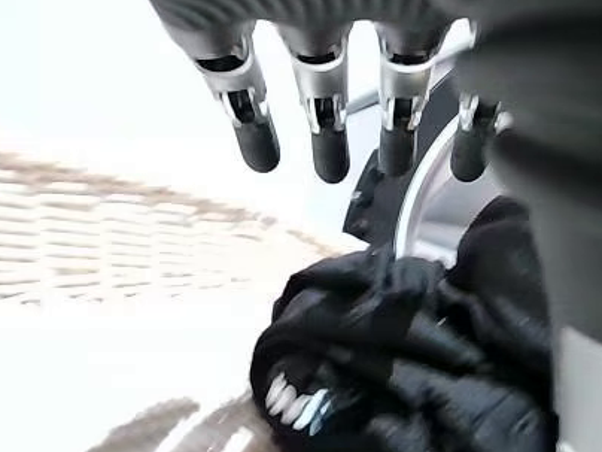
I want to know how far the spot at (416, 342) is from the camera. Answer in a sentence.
Measured from the camera, the spot at (416, 342) is 14.4cm away.

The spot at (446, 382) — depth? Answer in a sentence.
The camera sees the spot at (446, 382) at a depth of 13.6cm.

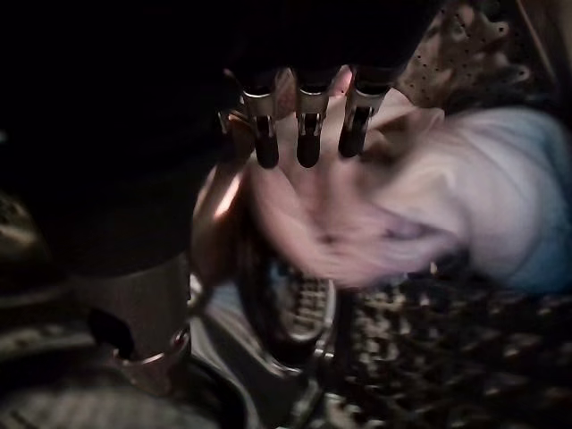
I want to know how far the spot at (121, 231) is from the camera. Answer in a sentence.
Measured from the camera, the spot at (121, 231) is 6.0cm away.

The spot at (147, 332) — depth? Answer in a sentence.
The camera sees the spot at (147, 332) at a depth of 7.8cm.

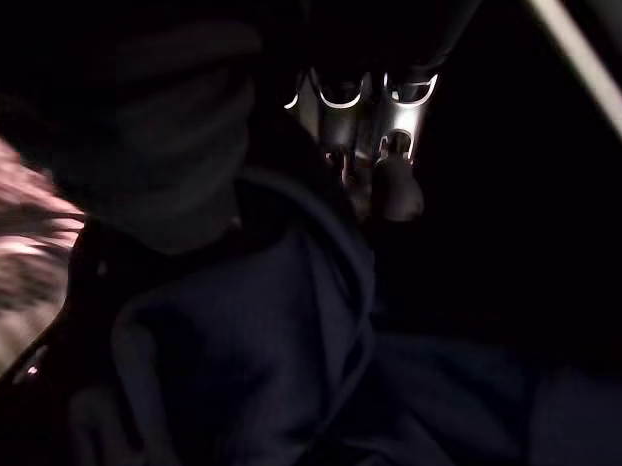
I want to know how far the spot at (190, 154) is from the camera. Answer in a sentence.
Measured from the camera, the spot at (190, 154) is 5.6cm away.

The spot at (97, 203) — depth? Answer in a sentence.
The camera sees the spot at (97, 203) at a depth of 5.7cm.

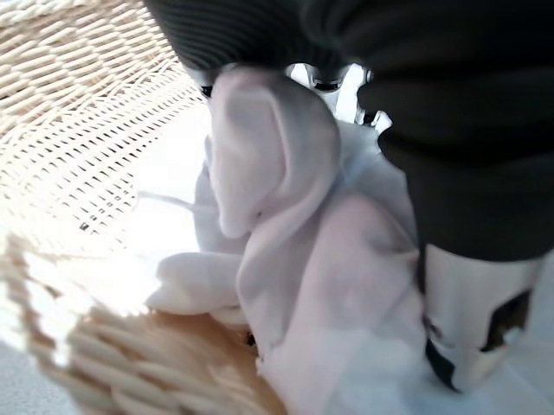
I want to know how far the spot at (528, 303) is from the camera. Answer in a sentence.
Measured from the camera, the spot at (528, 303) is 7.0cm away.

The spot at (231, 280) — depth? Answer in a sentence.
The camera sees the spot at (231, 280) at a depth of 10.6cm.

